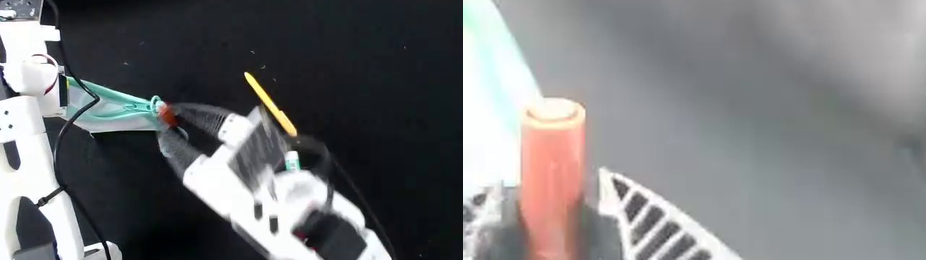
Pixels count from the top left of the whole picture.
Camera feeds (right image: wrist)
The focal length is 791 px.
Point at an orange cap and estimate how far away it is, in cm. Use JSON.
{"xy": [553, 168], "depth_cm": 12.4}
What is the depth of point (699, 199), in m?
0.47
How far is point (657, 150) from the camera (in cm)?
50.1
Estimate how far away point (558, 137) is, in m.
0.12
